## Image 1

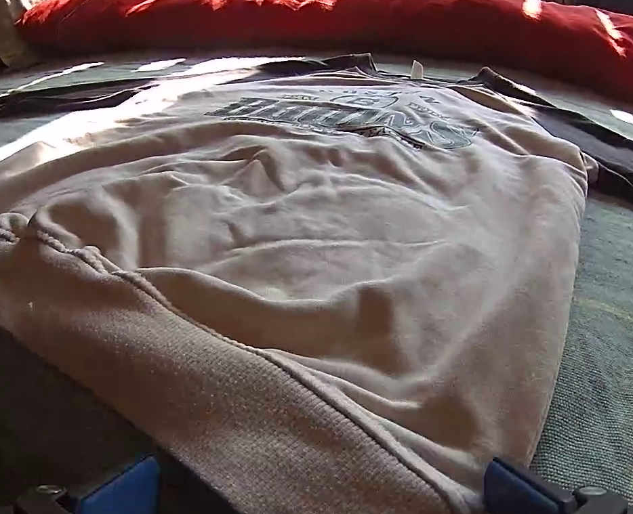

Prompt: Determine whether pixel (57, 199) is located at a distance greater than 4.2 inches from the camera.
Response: yes

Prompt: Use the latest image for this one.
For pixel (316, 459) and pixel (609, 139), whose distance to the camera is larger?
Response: My answer is pixel (609, 139).

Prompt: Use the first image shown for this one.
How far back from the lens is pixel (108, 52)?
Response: Looks like 42.9 inches.

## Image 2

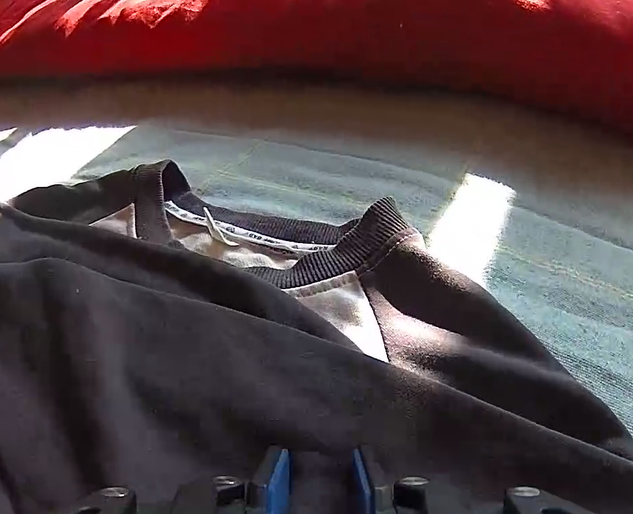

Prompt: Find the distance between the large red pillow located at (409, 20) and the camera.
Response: The camera is 16.2 inches from the large red pillow located at (409, 20).

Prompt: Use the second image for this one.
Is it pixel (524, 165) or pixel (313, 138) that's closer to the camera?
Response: Pixel (524, 165) is nearer.

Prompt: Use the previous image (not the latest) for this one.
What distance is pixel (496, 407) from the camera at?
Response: Looks like 6.3 inches.

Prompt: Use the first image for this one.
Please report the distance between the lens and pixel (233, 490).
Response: The depth is 5.3 inches.

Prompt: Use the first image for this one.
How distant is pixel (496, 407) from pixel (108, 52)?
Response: About 48.1 inches, straight-line.

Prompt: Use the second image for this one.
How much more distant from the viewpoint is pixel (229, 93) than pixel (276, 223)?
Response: Looks like 8.6 inches.

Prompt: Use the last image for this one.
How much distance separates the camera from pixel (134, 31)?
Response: About 21.6 inches from the camera.

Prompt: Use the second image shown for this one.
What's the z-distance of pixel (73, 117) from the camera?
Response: Depth: 20.9 inches.

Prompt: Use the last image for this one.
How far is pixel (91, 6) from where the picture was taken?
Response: I'd say 24.6 inches.

